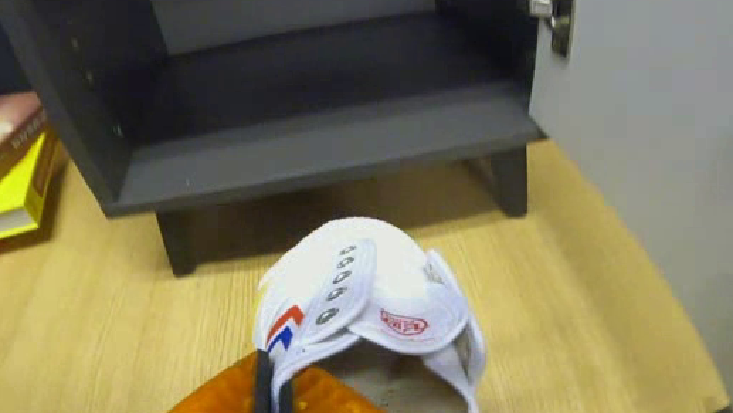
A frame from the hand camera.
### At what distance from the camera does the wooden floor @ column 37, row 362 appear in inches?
12.1

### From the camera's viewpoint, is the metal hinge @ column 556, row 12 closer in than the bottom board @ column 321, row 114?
yes

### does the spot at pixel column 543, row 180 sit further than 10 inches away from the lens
yes

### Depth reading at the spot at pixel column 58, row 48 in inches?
9.0

